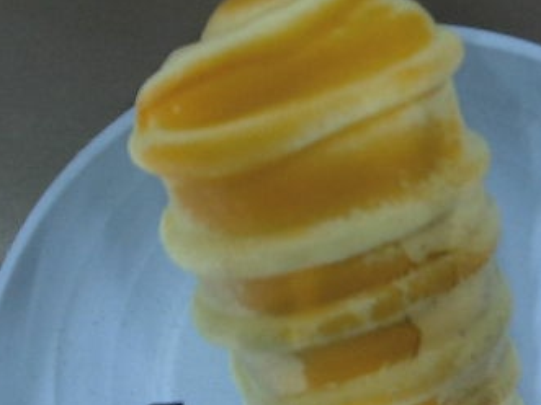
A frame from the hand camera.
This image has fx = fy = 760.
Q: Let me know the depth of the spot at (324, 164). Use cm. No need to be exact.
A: 13 centimeters.
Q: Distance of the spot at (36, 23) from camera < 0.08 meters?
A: No.
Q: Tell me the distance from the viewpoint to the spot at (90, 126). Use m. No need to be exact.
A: 0.20 meters.
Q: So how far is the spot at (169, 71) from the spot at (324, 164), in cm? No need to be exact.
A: 3 centimeters.
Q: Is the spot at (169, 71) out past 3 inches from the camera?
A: Yes.
